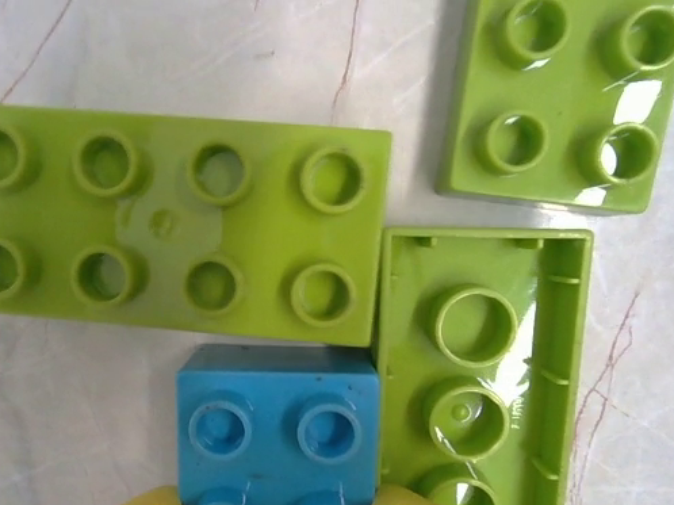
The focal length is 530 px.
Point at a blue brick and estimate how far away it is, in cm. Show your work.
Pixel: (276, 443)
Edges: (180, 494), (374, 494)
Apparent size = 374 - 180 = 194 px
True size ~ 3.0 cm
Depth = focal length * true size / apparent size = 530 * 3.0 / 194 = 8.2 cm
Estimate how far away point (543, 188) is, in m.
0.082
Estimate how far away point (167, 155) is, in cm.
7.6
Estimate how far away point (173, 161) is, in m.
0.076
